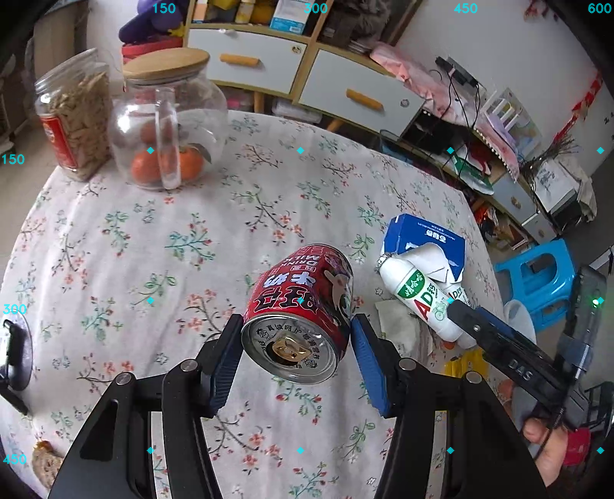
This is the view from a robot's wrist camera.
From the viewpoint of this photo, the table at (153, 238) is one hundred seventy-seven millimetres away.
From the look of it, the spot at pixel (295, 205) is two hundred forty-two millimetres from the camera.
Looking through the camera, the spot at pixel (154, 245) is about one hundred seventy-five millimetres away.
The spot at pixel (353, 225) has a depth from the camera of two hundred sixty millimetres.
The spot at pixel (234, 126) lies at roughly two hundred seventy-five millimetres from the camera.
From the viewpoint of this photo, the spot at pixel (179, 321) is one hundred fifty-seven millimetres away.
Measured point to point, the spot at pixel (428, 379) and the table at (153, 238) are two hundred fourteen millimetres apart.
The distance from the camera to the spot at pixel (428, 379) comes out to sixty-one millimetres.
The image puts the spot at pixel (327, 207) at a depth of two hundred fifty-four millimetres.
